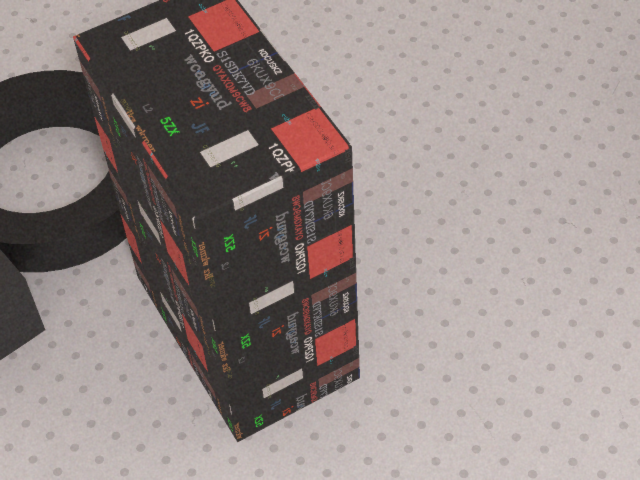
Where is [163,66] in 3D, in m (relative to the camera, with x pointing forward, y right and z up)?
(0.508, -0.059, 0.066)

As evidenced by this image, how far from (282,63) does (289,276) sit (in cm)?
8.3

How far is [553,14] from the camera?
2.459ft

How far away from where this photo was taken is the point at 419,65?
731 mm

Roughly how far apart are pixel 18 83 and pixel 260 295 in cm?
24.9

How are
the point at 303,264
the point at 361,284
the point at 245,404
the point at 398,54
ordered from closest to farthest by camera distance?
1. the point at 303,264
2. the point at 245,404
3. the point at 361,284
4. the point at 398,54

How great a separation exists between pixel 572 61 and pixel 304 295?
10.47 inches

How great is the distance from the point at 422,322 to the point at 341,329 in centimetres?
7.1

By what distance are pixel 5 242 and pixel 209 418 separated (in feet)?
0.436

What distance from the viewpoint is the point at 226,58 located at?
50.9 cm

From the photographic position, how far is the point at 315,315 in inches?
21.84

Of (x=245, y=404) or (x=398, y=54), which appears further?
(x=398, y=54)

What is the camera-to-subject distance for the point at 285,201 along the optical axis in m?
0.485

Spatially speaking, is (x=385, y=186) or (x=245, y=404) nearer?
(x=245, y=404)

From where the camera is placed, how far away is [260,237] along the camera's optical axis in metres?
0.493

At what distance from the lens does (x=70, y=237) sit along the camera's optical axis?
0.643 m

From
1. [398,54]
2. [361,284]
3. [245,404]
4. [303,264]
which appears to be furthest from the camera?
[398,54]

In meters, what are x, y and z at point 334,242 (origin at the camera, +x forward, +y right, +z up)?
(0.522, 0.006, -0.001)

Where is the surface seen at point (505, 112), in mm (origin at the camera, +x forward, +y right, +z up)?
(709, 98, 68)

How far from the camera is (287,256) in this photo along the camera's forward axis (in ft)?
1.680

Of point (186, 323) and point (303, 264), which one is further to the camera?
point (186, 323)

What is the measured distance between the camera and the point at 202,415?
61.0 centimetres

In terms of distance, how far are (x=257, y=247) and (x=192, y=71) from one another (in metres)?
0.072
